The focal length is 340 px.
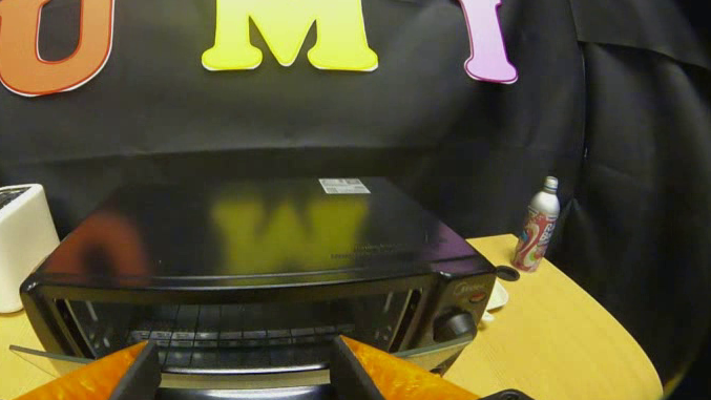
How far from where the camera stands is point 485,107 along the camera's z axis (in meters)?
0.735

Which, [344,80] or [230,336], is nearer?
[230,336]

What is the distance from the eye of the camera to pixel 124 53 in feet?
1.425

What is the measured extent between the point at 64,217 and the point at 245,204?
0.489 meters

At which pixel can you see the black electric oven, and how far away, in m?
(254,265), 0.188 m

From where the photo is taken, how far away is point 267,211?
0.887 feet

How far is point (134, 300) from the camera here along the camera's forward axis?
0.148 metres

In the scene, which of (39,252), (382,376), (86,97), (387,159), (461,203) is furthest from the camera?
(461,203)

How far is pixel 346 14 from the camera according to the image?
1.889 ft

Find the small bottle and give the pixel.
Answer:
(538, 227)

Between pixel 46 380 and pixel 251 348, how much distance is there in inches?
9.49

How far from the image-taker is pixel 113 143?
47.4cm

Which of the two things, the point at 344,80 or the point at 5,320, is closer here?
the point at 5,320

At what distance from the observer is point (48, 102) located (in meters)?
0.391

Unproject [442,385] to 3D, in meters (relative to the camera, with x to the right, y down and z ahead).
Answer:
(0.038, 0.074, 0.102)

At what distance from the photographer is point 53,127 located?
40.9 centimetres

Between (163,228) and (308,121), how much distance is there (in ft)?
1.423

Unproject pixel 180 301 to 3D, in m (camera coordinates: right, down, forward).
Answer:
(-0.093, 0.065, 0.157)

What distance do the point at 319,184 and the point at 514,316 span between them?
1.187ft
